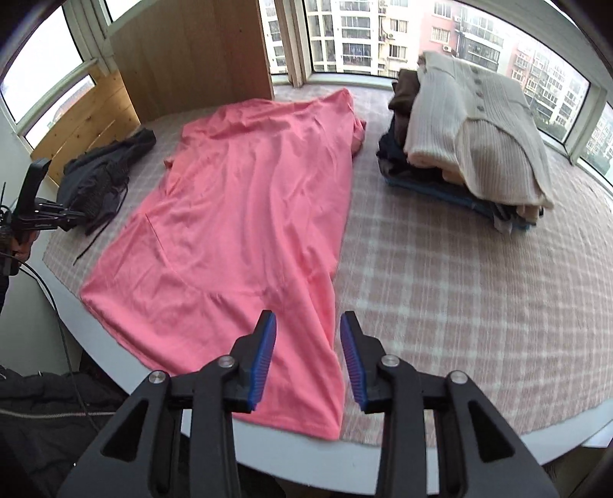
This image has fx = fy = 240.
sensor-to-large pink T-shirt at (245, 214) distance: 31.1 cm
